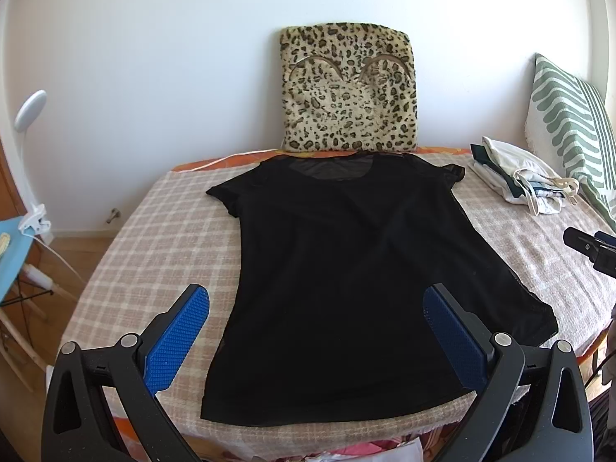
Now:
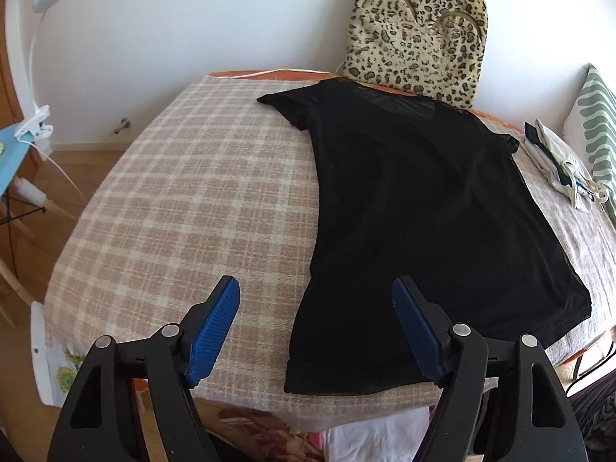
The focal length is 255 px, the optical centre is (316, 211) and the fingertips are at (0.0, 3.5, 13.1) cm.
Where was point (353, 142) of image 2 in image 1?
[275, 222]
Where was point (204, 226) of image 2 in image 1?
[159, 306]
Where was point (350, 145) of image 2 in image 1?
[272, 226]
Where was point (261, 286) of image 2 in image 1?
[193, 347]
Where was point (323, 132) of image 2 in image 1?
[249, 218]
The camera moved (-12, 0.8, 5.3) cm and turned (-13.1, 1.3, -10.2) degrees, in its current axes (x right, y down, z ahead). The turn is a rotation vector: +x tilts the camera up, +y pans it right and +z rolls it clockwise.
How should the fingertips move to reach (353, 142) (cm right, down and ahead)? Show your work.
In image 1: (275, 222)
Lens distortion: small
Without the rotation = (275, 222) rotated by (13.1, -1.3, 10.2) degrees = (272, 155)
Shift in x = 272 - 353 = -81 px
Pixels from centre = 272 - 316 = -44 px
Depth = (focal length * move right - pixels from centre * move ahead) / shift = (255 * (-12) - (-44) * 5.3) / (-81) = (-3060 - (-233.2)) / (-81) = -2826.8 / (-81) = 34.9 cm
Right of the camera: about 5.2 cm
Down from the camera: about -9.7 cm
From the fingertips = (right, down, depth) - fingertips = (5.2, -9.7, 34.9) - (0.0, 3.5, 13.1) = (5.2, -13.2, 21.8) cm
Would closing now pinch that exact spot? no
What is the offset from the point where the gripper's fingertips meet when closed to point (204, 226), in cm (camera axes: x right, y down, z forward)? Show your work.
In image 1: (159, 306)
Lens distortion: too large to triangulate
Estimated depth: about 24.0 cm
Right of the camera: about -11.4 cm
Down from the camera: about 1.5 cm
From the fingertips = (right, down, depth) - fingertips = (-11.4, 1.5, 24.0) - (0.0, 3.5, 13.1) = (-11.4, -2.0, 10.9) cm
Would closing now pinch that exact spot? no
